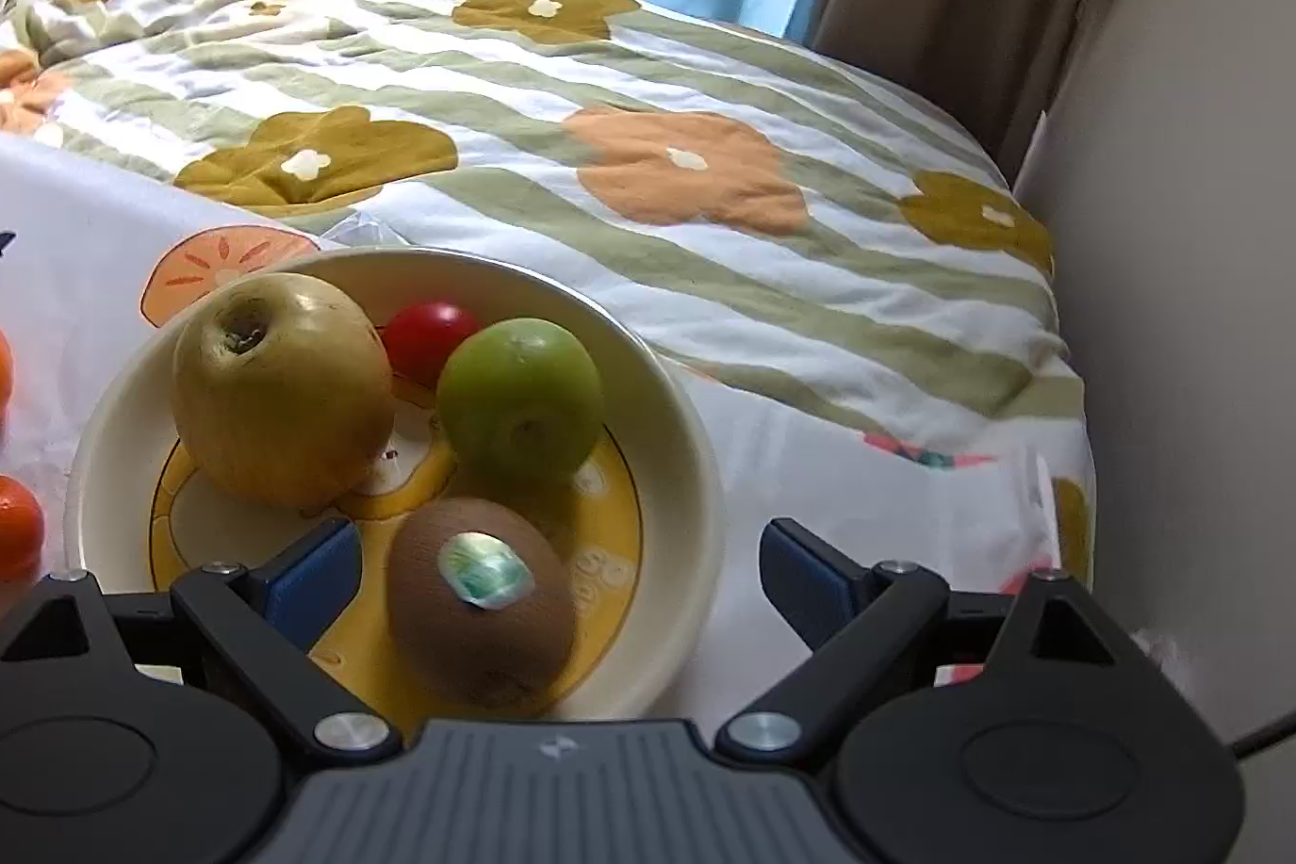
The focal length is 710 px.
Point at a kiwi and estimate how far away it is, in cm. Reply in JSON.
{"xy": [480, 600], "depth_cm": 16.1}
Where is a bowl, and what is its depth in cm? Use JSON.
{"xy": [129, 460], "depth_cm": 19.6}
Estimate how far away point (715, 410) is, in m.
0.274
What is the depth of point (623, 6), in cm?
103.4
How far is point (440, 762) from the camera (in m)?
0.053
